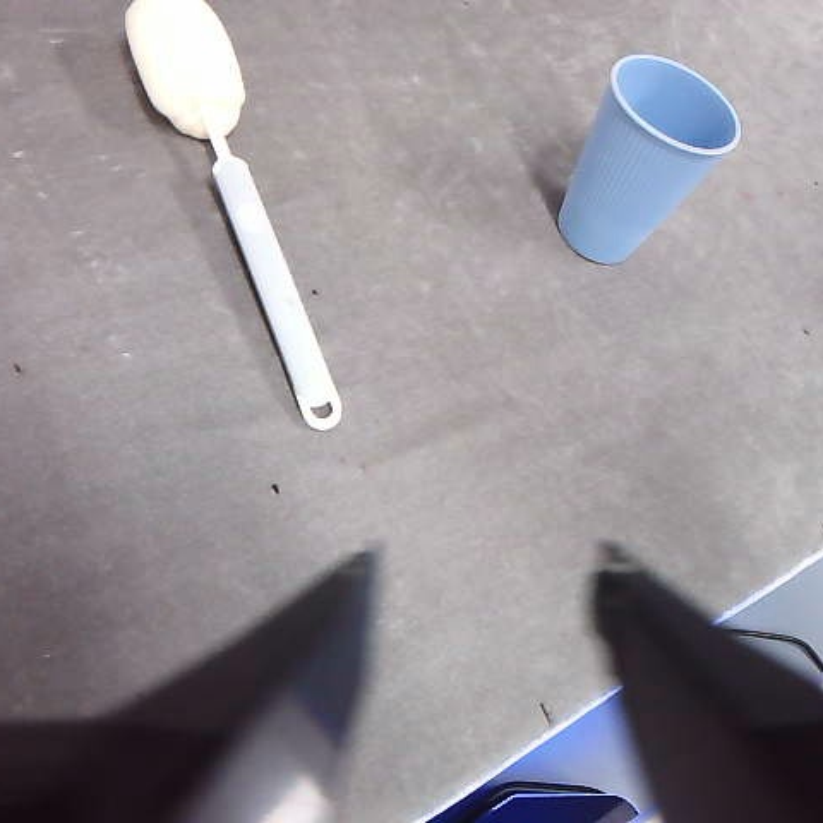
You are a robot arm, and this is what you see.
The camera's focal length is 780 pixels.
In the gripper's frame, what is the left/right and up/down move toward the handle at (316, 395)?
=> It's 8.4 cm to the left and 5.3 cm down.
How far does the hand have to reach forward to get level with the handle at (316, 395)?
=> 25.2 cm.
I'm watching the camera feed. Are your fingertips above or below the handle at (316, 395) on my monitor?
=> The fingertips appear below the handle at (316, 395) in the frame.
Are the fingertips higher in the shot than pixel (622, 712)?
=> Yes.
